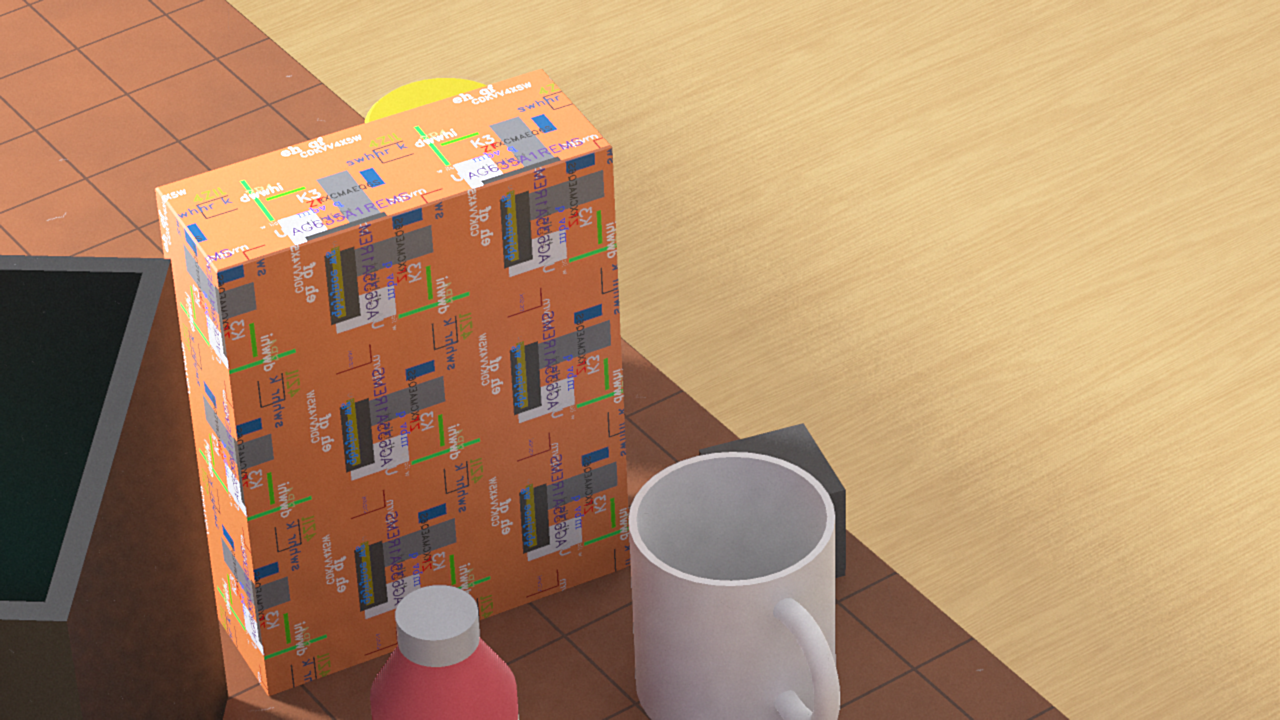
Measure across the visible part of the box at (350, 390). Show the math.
True size ≈ 17.2 cm
Edge pixels: (192, 414), (620, 350)
Apparent size = √((620 − 192)² + (414 − 350)²) = 433 px
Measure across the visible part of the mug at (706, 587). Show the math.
True size ≈ 7.9 cm
Edge pixels: (632, 590), (834, 584)
Apparent size = √((834 − 632)² + (590 − 584)²) = 202 px
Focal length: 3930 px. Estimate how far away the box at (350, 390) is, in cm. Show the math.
Depth = focal length × true size / apparent size = 3930 × 17.2 / 433 = 156.1 cm
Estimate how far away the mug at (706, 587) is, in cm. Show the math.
Depth = focal length × true size / apparent size = 3930 × 7.9 / 202 = 153.7 cm
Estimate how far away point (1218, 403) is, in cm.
292.3
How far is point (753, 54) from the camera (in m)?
3.310
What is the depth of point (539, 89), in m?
1.538
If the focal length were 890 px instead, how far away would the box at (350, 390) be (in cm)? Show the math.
Depth = focal length × true size / apparent size = 890 × 17.2 / 433 = 35.4 cm
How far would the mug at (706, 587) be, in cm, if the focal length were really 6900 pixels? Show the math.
Depth = focal length × true size / apparent size = 6900 × 7.9 / 202 = 269.9 cm
